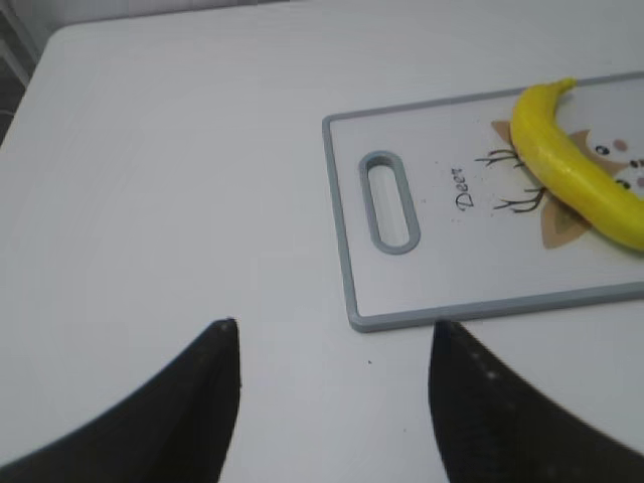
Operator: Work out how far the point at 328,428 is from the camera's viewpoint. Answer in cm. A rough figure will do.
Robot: 33 centimeters
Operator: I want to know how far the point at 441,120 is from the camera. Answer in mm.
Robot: 478 millimeters
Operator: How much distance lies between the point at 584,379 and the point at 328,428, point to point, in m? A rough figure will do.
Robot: 0.18 meters
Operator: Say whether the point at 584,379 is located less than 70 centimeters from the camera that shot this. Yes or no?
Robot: yes
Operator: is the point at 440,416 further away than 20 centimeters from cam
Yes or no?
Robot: no
